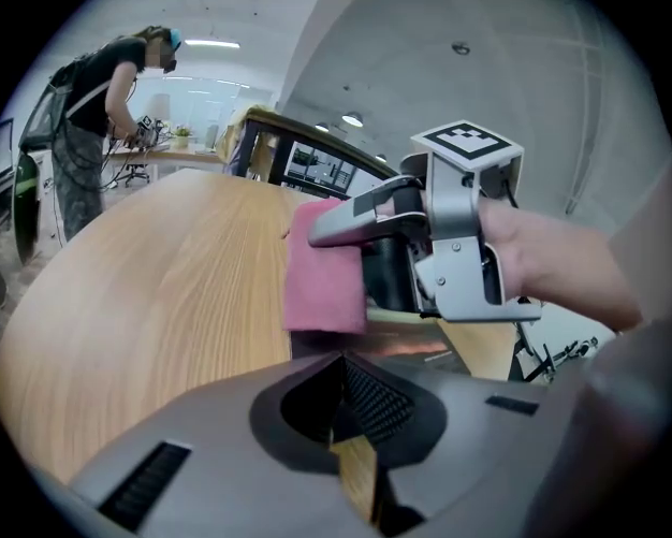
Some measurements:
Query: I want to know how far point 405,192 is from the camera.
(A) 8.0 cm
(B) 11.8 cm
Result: (B) 11.8 cm
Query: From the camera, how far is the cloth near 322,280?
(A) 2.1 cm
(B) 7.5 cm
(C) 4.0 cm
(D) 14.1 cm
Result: (D) 14.1 cm
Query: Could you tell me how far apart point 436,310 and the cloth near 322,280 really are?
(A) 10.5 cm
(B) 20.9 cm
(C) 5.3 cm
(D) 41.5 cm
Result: (A) 10.5 cm
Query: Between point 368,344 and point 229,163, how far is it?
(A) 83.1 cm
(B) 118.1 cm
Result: (A) 83.1 cm
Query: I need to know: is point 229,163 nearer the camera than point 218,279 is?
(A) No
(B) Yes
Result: (A) No
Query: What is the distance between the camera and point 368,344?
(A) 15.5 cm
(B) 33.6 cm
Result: (A) 15.5 cm
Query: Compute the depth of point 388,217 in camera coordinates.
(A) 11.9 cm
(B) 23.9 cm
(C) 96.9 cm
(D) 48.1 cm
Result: (A) 11.9 cm
